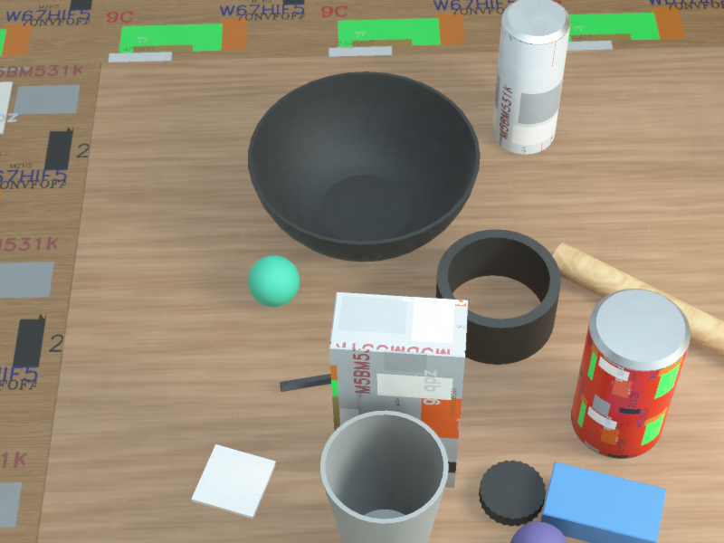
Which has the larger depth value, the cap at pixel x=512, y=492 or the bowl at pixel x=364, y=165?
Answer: The bowl sits farther back.
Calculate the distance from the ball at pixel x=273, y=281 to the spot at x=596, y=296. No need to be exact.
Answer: approx 10 in
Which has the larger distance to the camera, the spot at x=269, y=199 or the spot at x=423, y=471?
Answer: The more distant is the spot at x=269, y=199.
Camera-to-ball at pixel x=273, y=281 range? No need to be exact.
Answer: Close to 41 in.
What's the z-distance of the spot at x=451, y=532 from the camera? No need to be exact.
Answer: Approximately 37 in.
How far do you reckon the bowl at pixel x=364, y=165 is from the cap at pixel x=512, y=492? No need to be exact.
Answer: They're about 13 in apart.
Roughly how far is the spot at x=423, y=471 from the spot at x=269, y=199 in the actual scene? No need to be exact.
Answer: That's roughly 11 in.
